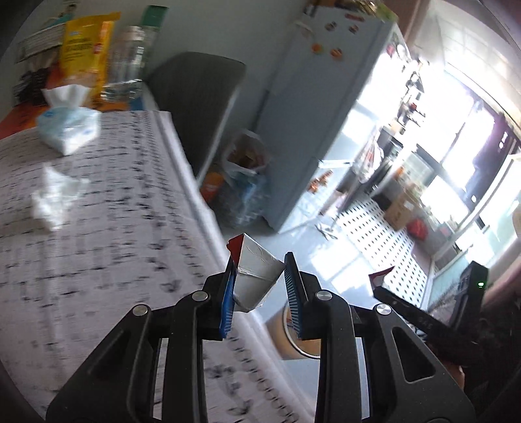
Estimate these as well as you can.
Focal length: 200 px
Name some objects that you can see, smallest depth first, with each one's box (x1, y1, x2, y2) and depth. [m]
cardboard box: [227, 234, 285, 313], 0.111 m
trash bin: [266, 303, 321, 360], 0.465 m
gray chair: [146, 52, 246, 186], 0.677 m
refrigerator: [256, 6, 411, 232], 0.721 m
clear plastic bag: [213, 173, 269, 228], 1.104 m
clear plastic bag: [221, 130, 271, 178], 1.163 m
clear plastic bag: [352, 130, 383, 184], 1.346 m
cardboard box: [384, 192, 418, 231], 2.010 m
red plastic bag: [406, 218, 428, 241], 2.122 m

